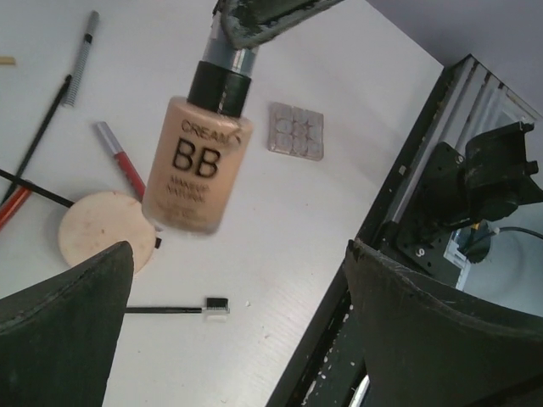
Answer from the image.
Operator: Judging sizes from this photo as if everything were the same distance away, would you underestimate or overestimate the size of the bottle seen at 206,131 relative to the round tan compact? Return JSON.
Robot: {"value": "overestimate"}
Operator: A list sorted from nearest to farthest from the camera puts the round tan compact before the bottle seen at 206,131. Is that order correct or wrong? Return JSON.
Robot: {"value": "wrong"}
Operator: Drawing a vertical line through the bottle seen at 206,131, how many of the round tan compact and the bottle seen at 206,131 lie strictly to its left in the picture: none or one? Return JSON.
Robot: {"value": "one"}
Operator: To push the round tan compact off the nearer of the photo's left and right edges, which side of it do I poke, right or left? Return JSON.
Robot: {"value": "right"}
